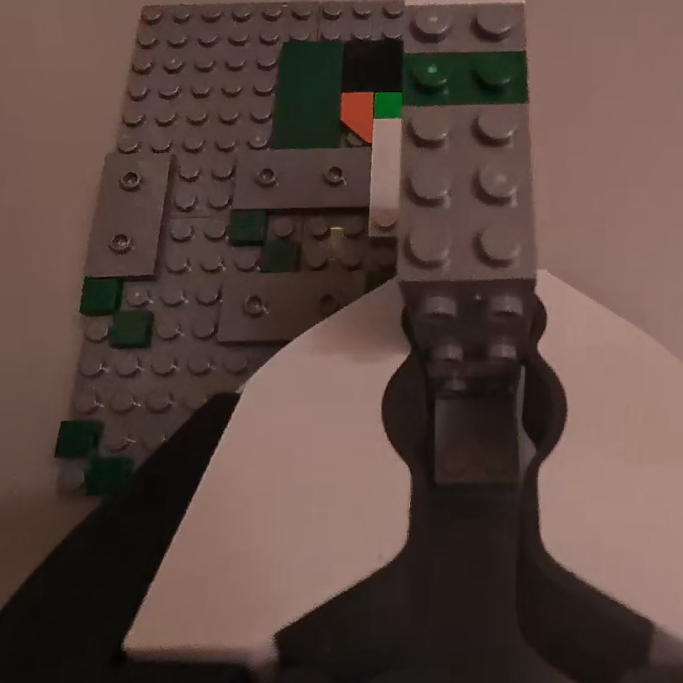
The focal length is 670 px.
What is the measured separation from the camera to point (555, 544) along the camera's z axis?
7.0cm

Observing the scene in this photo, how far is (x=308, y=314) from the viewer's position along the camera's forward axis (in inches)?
6.12

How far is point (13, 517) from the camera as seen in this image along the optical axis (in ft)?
0.558

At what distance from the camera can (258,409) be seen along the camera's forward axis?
0.315ft

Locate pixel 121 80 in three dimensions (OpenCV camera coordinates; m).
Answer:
(-0.055, -0.071, 0.193)

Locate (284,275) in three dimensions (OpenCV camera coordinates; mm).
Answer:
(-11, -16, 159)

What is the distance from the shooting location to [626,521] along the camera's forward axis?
0.071m

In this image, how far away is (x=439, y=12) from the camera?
0.086m

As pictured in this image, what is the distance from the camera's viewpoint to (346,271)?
158 millimetres

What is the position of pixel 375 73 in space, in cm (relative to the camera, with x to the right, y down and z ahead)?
(1.1, -6.9, 17.1)

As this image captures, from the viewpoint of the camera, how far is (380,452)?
86mm

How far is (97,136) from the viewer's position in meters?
0.190
